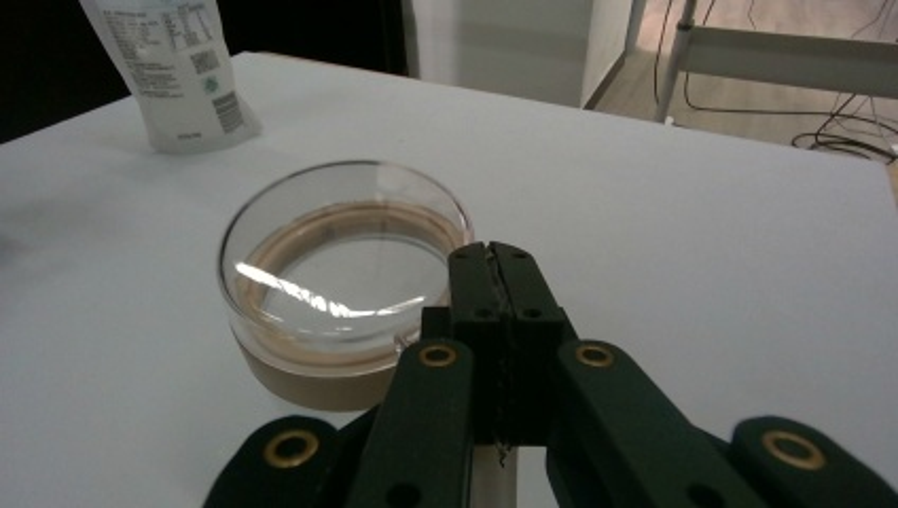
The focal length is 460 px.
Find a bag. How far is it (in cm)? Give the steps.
Position in the image: (159, 34)
Edges: (130, 87), (222, 40)
Apparent span = √((222 - 130)² + (87 - 40)²) = 103 px
True span ≈ 8.5 cm
Distance = focal length × true span / apparent span = 460 × 8.5 / 103 = 38.0 cm
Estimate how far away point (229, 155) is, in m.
0.406
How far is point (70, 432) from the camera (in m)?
0.212
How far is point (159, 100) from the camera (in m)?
0.377
